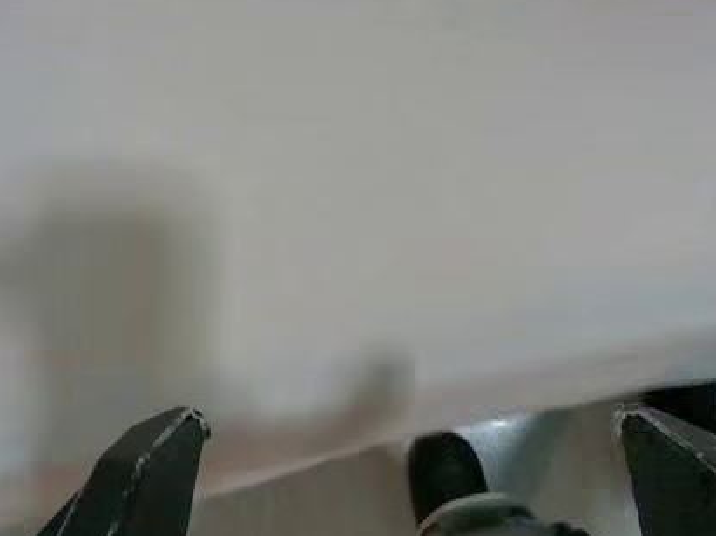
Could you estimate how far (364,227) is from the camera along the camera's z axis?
0.21 meters

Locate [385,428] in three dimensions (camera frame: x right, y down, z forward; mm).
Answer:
(9, 53, 232)

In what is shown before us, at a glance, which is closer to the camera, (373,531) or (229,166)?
(229,166)

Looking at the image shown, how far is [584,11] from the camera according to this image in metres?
0.21

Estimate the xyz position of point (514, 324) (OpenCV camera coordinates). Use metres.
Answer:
(0.047, 0.017, 0.215)

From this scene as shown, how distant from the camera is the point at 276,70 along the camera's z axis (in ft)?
0.71

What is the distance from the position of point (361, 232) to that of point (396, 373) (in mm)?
45

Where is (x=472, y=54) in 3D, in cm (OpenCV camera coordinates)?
(3.4, -6.3, 21.5)

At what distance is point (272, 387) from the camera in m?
0.22

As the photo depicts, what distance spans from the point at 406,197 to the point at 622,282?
0.07 m

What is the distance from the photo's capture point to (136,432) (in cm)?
9.5

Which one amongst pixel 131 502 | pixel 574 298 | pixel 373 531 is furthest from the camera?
pixel 373 531

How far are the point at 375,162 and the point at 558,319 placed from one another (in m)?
0.07

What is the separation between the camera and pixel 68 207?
0.22 meters

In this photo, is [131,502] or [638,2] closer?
[131,502]

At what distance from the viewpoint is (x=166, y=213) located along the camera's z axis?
21.7 cm

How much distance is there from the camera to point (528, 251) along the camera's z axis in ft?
0.69

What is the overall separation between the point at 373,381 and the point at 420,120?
81 mm

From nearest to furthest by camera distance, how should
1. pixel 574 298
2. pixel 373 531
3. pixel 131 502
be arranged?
pixel 131 502
pixel 574 298
pixel 373 531

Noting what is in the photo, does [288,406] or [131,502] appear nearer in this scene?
[131,502]

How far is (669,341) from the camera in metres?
0.23

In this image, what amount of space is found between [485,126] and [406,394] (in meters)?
0.09

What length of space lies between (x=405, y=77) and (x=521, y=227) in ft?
0.18
